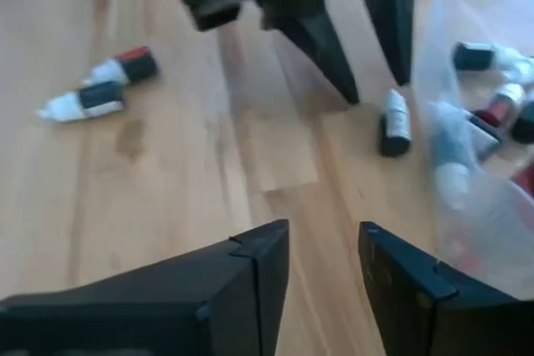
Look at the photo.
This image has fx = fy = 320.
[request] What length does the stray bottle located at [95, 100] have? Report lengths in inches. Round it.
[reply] 2 inches
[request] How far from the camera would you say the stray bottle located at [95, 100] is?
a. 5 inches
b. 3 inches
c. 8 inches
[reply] c. 8 inches
